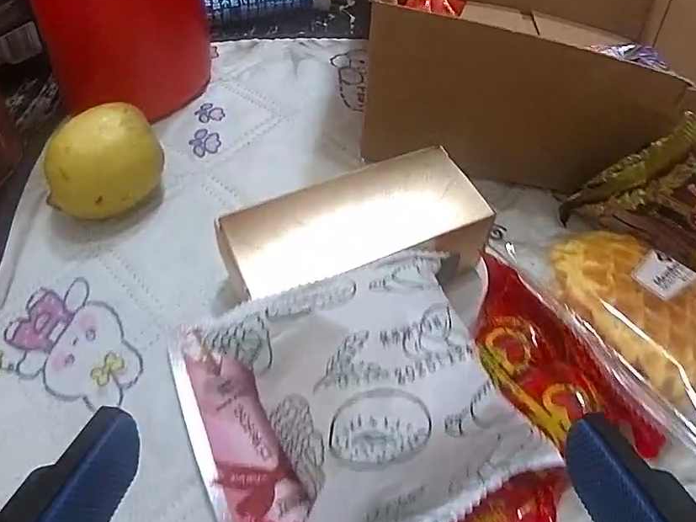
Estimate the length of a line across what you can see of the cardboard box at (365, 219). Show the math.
Physical size ≈ 10.3 cm
Edges: (218, 241), (485, 202)
Apparent size = √((485 - 218)² + (241 - 202)²) = 270 px
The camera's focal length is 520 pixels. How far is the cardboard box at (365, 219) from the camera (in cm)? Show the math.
Distance = focal length × physical size / apparent size = 520 × 10.3 / 270 = 19.8 cm
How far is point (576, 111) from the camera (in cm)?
21.0
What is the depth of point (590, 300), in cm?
16.2
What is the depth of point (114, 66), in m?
0.244
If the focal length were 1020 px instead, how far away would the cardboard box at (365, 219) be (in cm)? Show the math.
Distance = focal length × physical size / apparent size = 1020 × 10.3 / 270 = 38.9 cm
